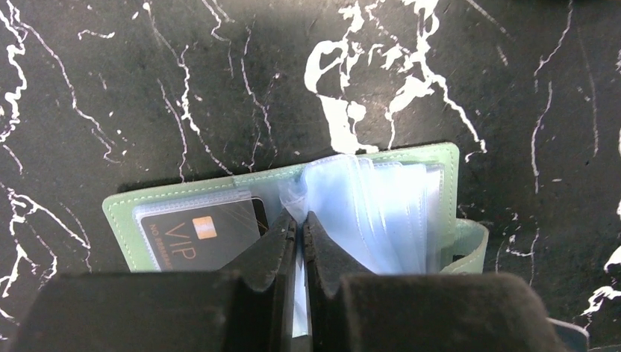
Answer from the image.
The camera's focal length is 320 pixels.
Could you estimate how far the point at (320, 155) is from the camera? [centimeters]
The point at (320, 155) sits about 14.4 centimeters away.
Can you tell how far the point at (373, 131) is from the camera? [centimeters]
About 14.1 centimeters.
distance from camera to the point at (495, 164)? [centimeters]
It's 15.3 centimeters away.
